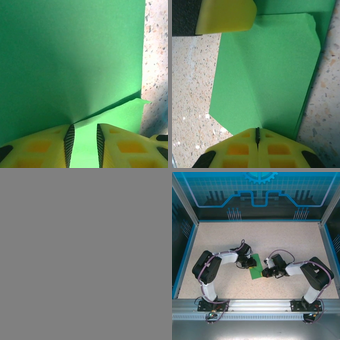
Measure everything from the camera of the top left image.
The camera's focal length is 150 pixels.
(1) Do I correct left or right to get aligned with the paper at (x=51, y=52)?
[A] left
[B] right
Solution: [A] left
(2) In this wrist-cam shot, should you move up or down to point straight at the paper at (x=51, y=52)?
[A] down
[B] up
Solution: [B] up
